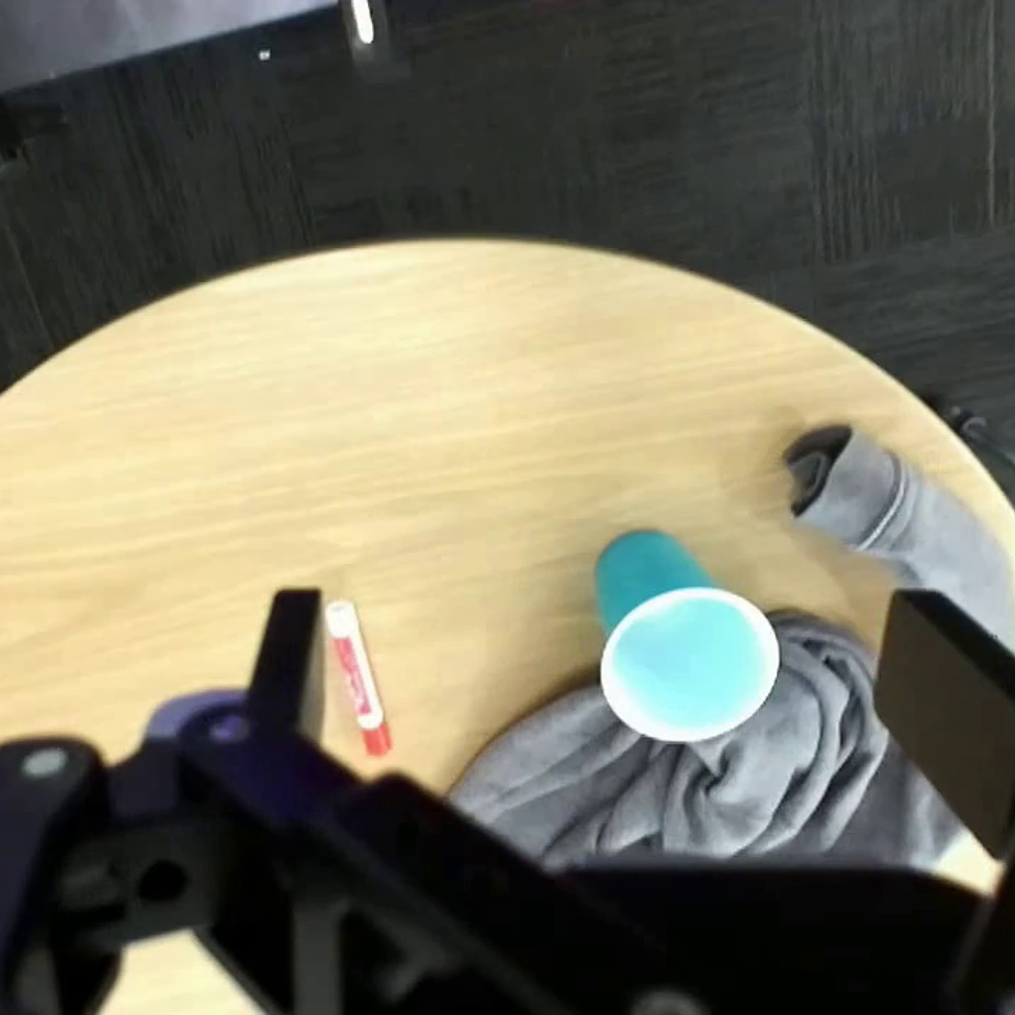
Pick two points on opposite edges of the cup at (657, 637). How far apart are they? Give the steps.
Physical span ≈ 11.6 cm
Opposite edges: (595, 584), (749, 715)
Apparent span = √((749 − 595)² + (715 − 584)²) = 202 px
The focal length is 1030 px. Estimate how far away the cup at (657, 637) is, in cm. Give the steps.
Distance = focal length × physical span ÷ apparent span = 1030 × 11.6 ÷ 202 = 59.1 cm
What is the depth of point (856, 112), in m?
1.223
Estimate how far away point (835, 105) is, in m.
1.220
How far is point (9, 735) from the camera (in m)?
0.708
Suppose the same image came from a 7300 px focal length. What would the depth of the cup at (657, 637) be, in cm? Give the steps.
Distance = focal length × physical span ÷ apparent span = 7300 × 11.6 ÷ 202 = 419.2 cm
